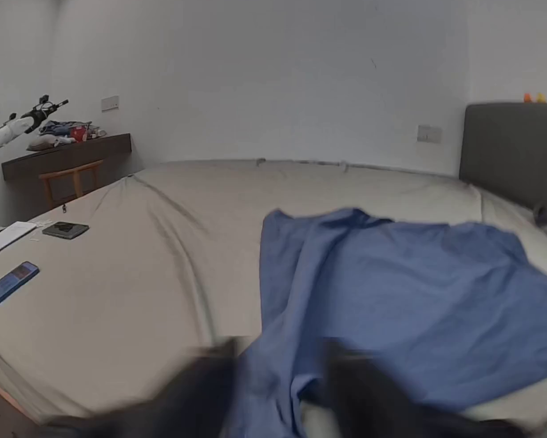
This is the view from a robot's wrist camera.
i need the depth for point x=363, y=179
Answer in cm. About 108 centimeters.
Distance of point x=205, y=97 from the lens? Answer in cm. 143 centimeters or so.
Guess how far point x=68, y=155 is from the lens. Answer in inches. Estimated at 42 inches.
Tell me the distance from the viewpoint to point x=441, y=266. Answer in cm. Around 39 centimeters.
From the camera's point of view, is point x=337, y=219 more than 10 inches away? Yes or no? Yes.
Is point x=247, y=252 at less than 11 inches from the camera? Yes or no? No.
